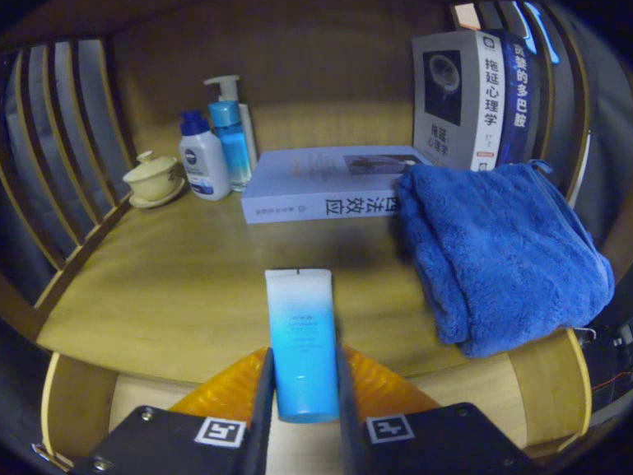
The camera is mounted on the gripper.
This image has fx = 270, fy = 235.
Quick one: depth of the yellowish wooden countertop at (168, 287)? Answer in centimeters. 21.1
Which one is closer to the lens, the spot at pixel (310, 291) or the blue-and-white gradient plastic tube at (302, 346), in this image? blue-and-white gradient plastic tube at (302, 346)
Roughly how far is the blue cap at (193, 125) from the yellowish wooden countertop at (168, 287) in the actual scene? Answer in centimeters. 21.8
Please tell me the depth of the blue cap at (193, 125) as seen from the camera. Answer in centimeters. 27.5
Find the depth of the crumpled blue terry towel at (501, 255). Answer in centimeters. 13.9
I need to know: is the pale flat book at (319, 185) over 60 cm from the camera? No
Is distance camera to the saucer at (151, 204) smaller than 70 cm? Yes
The spot at pixel (506, 306) is less than 7 cm from camera, true? No
